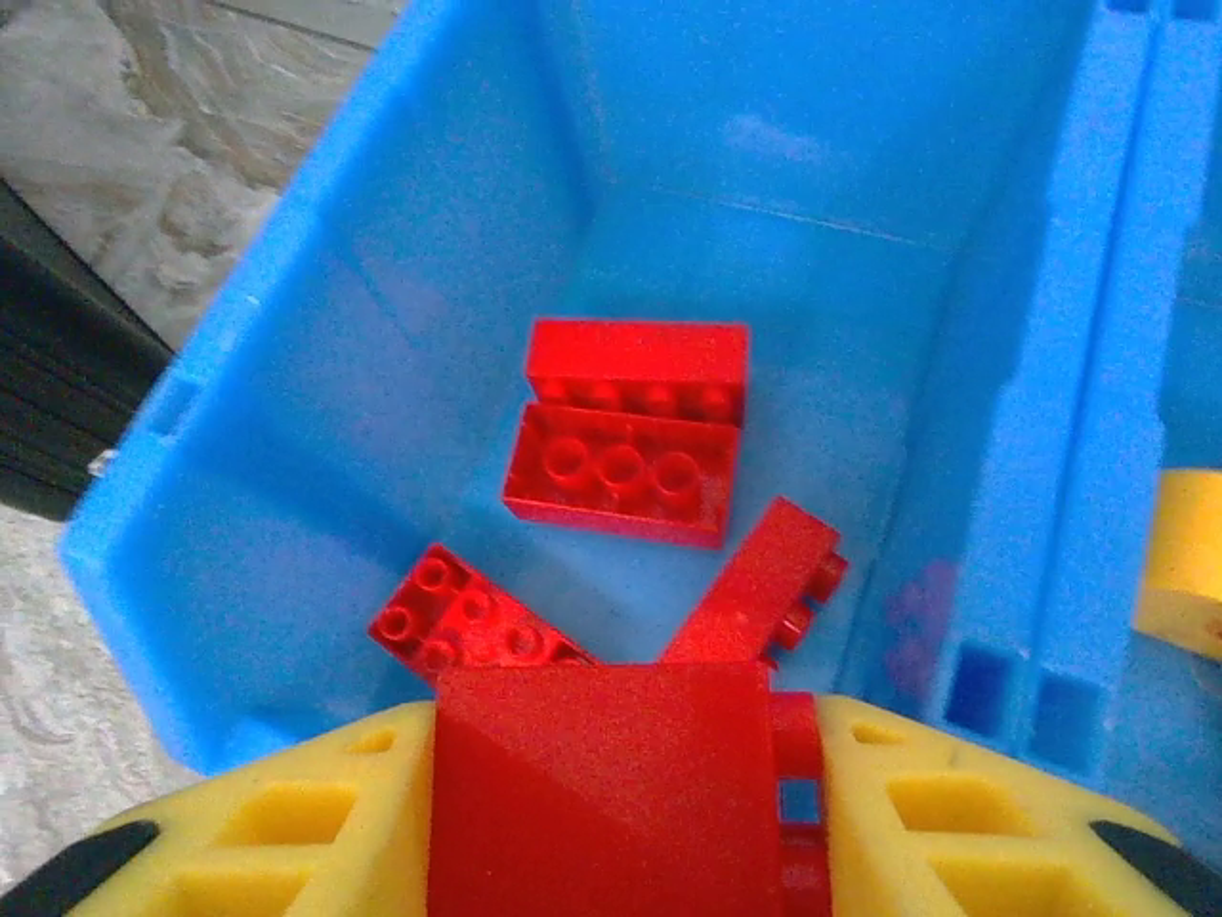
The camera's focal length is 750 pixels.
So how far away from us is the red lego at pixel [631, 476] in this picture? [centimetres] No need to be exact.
22
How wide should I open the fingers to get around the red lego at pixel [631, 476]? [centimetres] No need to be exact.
3
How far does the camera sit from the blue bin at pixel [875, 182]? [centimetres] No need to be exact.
23
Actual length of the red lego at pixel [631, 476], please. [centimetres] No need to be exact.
6
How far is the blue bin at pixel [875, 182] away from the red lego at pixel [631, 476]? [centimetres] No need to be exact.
12
